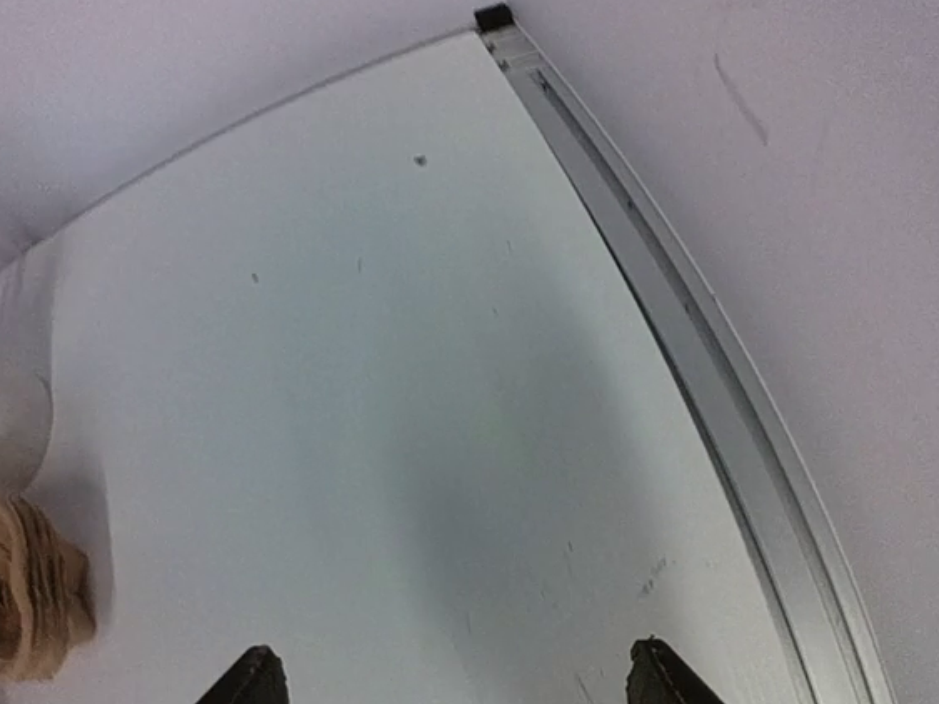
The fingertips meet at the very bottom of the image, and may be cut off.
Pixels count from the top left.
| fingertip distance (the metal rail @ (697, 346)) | 10 in. |
